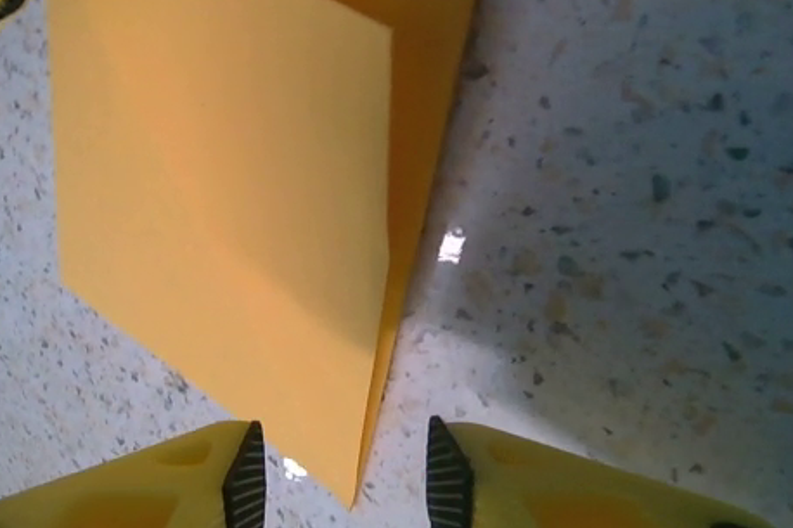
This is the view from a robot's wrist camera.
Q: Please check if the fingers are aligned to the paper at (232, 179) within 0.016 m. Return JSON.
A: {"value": false}
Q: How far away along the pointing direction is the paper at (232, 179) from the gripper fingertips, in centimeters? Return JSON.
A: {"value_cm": 4.4}
